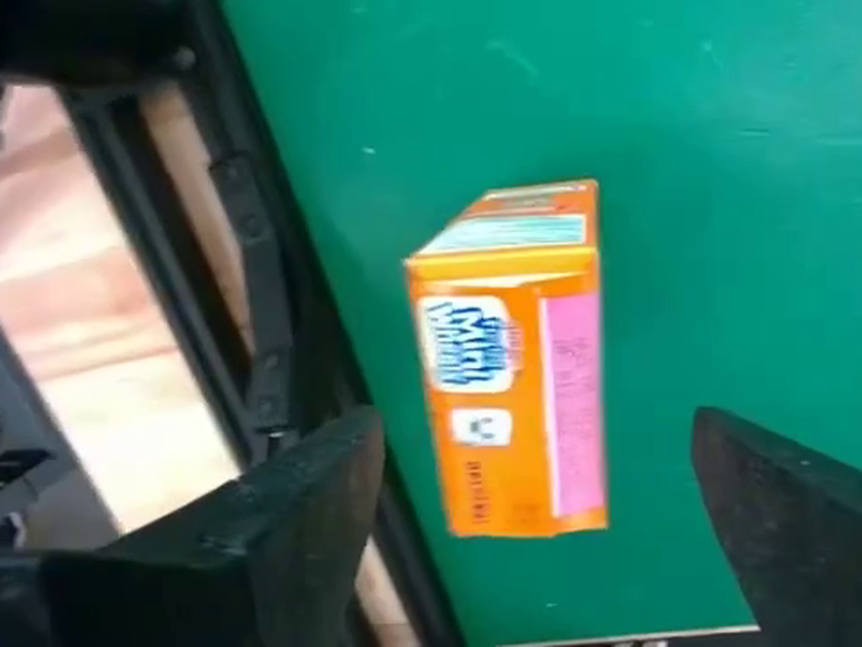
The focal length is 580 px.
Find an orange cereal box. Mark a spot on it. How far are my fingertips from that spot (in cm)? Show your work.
Where the fingertips would meet: pixel (540, 431), depth ≈ 11.0 cm
Orange cereal box: pixel (509, 360), depth ≈ 12.3 cm
Forward = object depth − fingertip depth = 12.3 − 11.0 = 1.3 cm
Right of the fingertips ≈ -0.5 cm
Down from the fingertips ≈ -1.3 cm
Total distance = √(forward² + right² + down²) = √(1.3² + (-0.5)² + (-1.3)²) = 1.9 cm
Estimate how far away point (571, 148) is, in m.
0.225
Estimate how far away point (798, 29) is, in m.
0.202
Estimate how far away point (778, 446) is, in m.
0.086
